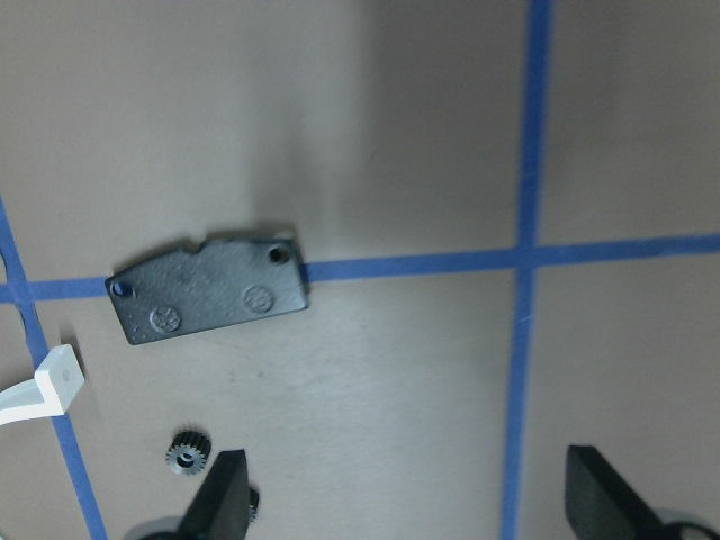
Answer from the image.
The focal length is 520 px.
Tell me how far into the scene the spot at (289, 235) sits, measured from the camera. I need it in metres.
0.24m
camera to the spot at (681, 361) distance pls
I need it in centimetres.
27cm
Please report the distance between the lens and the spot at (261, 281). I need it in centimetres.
24cm
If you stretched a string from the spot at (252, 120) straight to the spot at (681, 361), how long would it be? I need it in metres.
0.24m
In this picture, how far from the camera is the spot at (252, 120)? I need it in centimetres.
22cm
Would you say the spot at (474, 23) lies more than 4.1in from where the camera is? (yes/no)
yes
